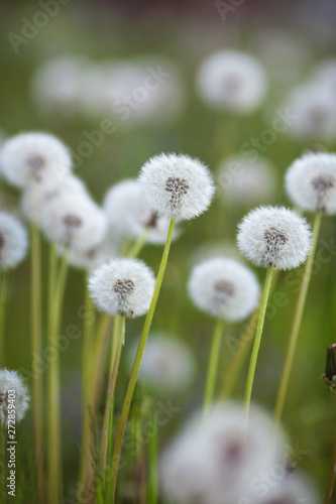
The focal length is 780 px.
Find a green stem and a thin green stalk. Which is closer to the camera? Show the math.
Green stem: at (297, 324), depth ≈ 49.6 cm
Thin green stalk: at (138, 362), depth ≈ 44.0 cm
Depths: 44.0 < 49.6
Closer to the camera: thin green stalk
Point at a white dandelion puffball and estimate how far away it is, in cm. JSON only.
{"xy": [176, 186], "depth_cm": 45.8}
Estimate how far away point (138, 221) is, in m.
0.561
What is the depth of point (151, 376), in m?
0.689
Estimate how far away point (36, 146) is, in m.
0.577
